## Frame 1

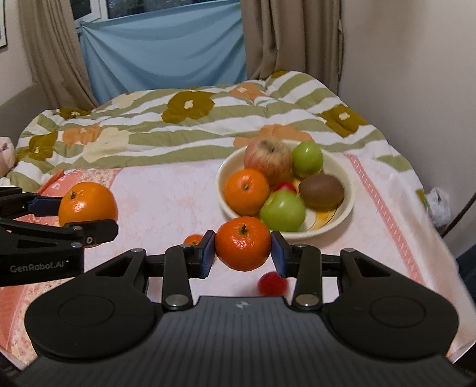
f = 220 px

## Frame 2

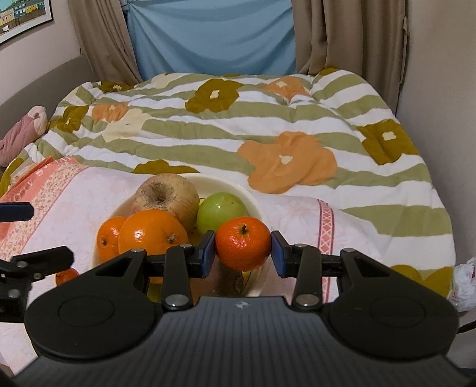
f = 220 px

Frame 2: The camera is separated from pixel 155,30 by 47.0 in.
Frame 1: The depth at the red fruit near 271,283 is 8.0 in.
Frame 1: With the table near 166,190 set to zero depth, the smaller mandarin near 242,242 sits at -9.0 in.
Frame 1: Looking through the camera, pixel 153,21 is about 43.0 in away.
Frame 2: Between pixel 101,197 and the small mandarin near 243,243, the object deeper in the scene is pixel 101,197.
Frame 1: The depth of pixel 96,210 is 5.9 in.
